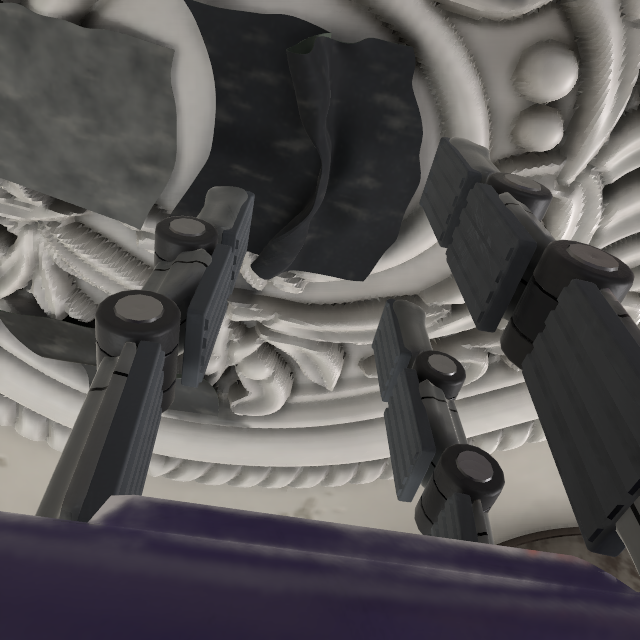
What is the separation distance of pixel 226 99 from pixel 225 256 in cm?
9.8

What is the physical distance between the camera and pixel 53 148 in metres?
0.202

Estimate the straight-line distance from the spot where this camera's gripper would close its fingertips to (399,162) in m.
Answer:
0.076

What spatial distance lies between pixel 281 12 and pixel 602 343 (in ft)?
0.534

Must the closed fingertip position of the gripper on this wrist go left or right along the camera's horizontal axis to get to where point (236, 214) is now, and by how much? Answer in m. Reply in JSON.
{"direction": "left", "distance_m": 0.024}

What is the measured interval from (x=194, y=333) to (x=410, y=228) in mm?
143

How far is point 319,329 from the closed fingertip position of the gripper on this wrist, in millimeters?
110

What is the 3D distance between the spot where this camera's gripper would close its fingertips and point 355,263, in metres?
0.085

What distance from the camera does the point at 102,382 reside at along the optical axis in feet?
0.284

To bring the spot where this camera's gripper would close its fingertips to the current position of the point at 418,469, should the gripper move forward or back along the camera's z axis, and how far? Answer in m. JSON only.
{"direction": "back", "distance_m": 0.021}

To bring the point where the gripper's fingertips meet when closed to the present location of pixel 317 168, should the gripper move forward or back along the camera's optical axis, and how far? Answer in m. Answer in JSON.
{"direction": "forward", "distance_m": 0.058}

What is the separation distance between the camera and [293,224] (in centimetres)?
19.3

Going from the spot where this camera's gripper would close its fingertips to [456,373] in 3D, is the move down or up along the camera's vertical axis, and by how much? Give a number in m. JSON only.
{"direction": "down", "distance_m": 0.029}

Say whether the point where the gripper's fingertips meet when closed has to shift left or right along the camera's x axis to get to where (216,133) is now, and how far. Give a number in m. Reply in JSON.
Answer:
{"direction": "left", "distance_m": 0.040}

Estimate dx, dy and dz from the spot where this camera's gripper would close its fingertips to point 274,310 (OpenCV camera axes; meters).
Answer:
(-0.024, 0.010, 0.104)

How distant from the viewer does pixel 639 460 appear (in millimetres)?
59

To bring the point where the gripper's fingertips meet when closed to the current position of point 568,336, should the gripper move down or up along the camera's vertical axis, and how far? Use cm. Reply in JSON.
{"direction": "down", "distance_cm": 1.7}

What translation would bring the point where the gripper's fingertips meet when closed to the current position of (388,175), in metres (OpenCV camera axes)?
(0.024, -0.042, 0.056)

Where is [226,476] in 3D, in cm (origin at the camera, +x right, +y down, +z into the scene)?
(-5.8, 9.7, 32.4)

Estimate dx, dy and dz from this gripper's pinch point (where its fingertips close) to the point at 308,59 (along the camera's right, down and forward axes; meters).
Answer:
(-0.006, -0.065, 0.013)
